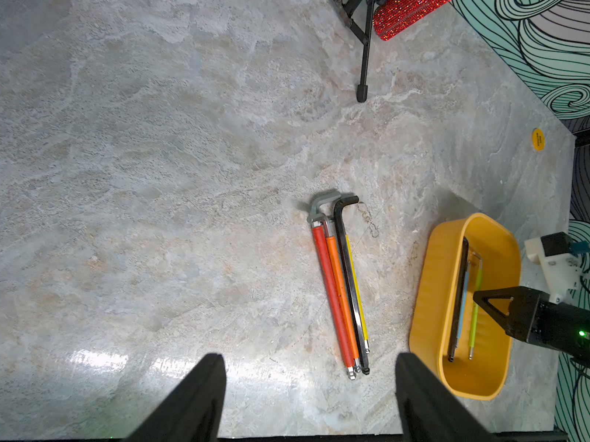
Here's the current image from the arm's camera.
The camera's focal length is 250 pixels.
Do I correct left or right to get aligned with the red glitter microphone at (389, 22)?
right
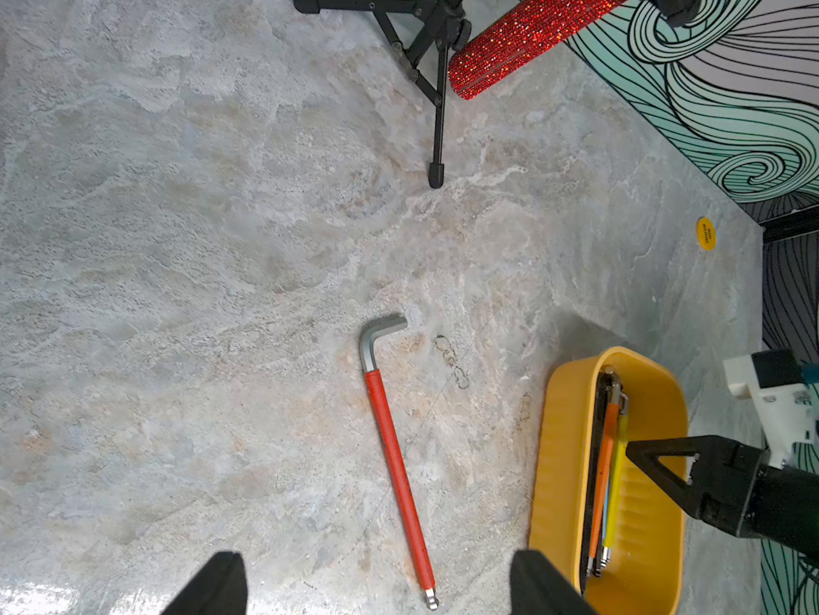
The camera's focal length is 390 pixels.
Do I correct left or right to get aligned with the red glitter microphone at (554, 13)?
right
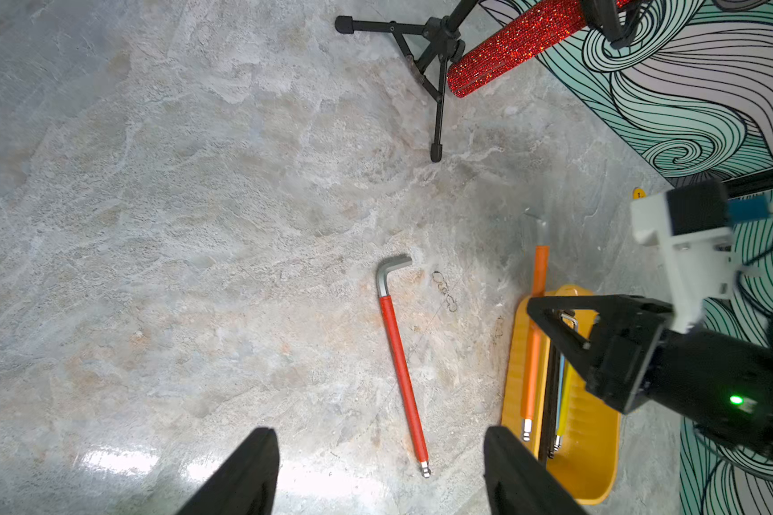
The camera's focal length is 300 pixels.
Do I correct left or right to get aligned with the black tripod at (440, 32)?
right
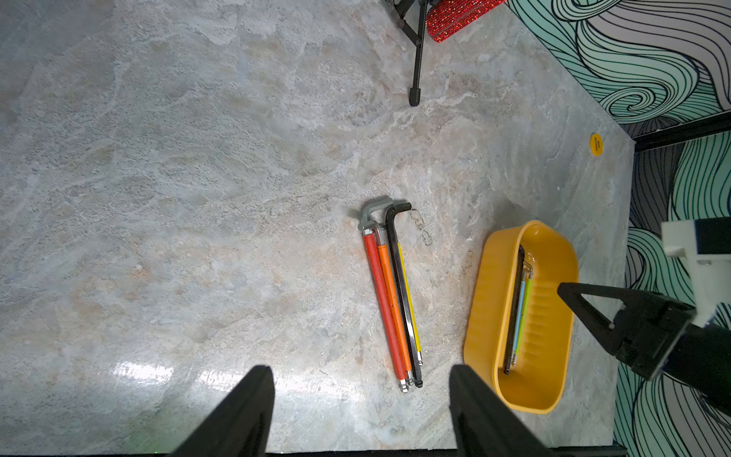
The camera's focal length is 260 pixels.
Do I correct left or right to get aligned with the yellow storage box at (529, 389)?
right
